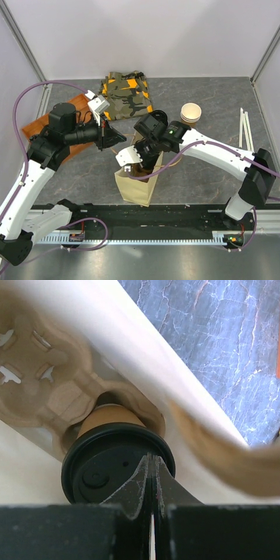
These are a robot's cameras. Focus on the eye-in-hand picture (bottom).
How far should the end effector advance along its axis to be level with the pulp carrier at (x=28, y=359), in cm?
12.5 cm
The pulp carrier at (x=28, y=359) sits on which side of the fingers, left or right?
left
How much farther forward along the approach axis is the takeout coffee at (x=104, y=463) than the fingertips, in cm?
1.6 cm
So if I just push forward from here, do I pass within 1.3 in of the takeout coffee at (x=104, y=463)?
no
